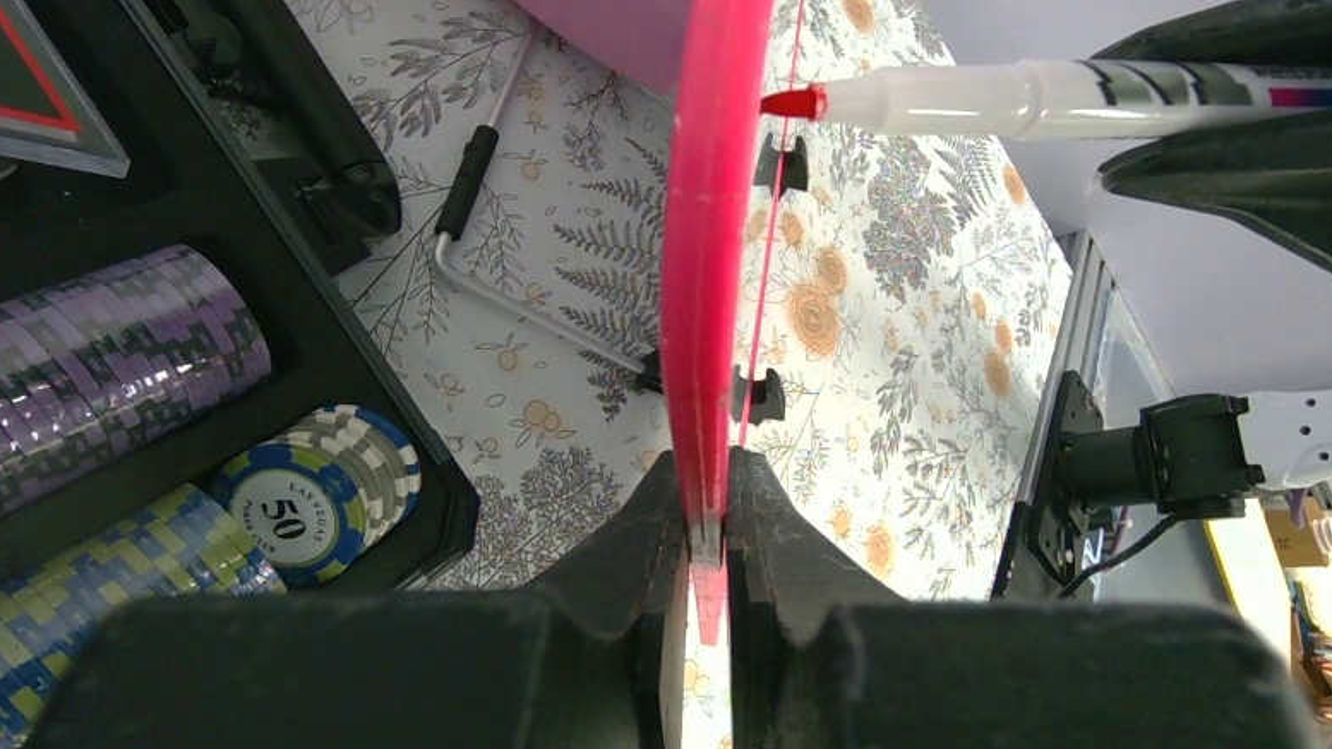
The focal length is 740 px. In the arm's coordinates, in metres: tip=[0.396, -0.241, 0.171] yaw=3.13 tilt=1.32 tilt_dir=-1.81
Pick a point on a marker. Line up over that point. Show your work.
Marker: pixel (1034, 98)
Spot straight below the gripper: (427, 546)
Offset right in the picture ≈ -0.016 m (measured in the arm's xy plane; from this camera angle, the point appears right of the landing spot)
Offset up in the picture ≈ 0.031 m
Picture right, in the arm's axes = (cos(yaw), sin(yaw)) = (cos(3.13), sin(3.13)) = (-1.000, 0.012)
Picture up, in the arm's axes = (-sin(yaw), cos(yaw)) = (-0.012, -1.000)
Move = offset right × picture right + offset up × picture up = -0.016 × (-1.000, 0.012) + 0.031 × (-0.012, -1.000) = (0.016, -0.031) m
Target = tip + move = (0.396, -0.241) + (0.016, -0.031) = (0.412, -0.272) m
Distance to move = √(0.016² + (-0.031)²) = 0.035 m
Lined up to begin with (within 0.02 m)? 0.035 ≥ 0.02, so no
